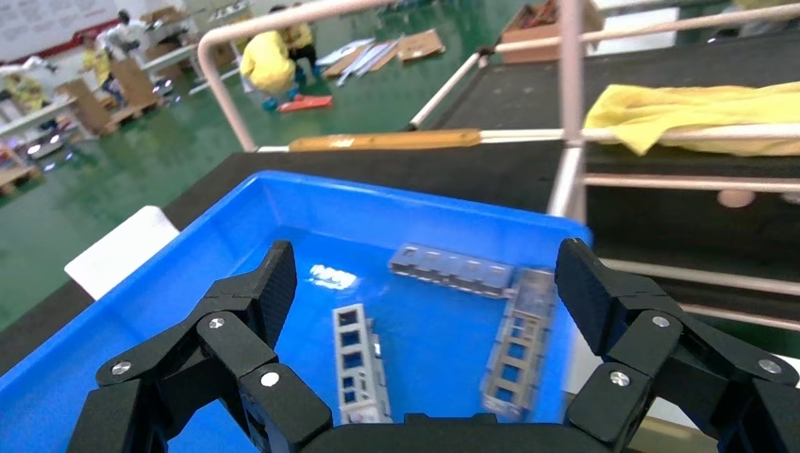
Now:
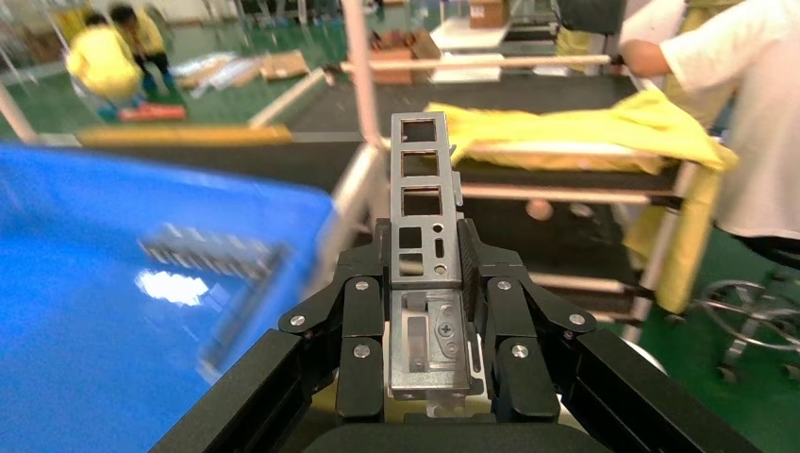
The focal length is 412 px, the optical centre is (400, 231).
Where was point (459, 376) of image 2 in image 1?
out of view
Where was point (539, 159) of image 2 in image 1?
[760, 145]
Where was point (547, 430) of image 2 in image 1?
on the gripper
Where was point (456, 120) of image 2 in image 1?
[646, 102]
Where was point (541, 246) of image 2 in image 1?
[740, 241]
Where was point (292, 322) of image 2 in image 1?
on the gripper
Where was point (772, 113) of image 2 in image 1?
out of view
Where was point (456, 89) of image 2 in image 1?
[628, 60]
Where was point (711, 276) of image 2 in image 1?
out of view
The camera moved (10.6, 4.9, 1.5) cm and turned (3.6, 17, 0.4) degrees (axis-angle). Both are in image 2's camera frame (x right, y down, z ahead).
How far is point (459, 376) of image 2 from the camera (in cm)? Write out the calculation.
Match in image 1: out of view, so can't triangulate
Depth ≈ 13.1 cm
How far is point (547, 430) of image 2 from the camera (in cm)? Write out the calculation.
Match in image 1: it moves with the camera, so can't triangulate
Depth ≈ 7.0 cm
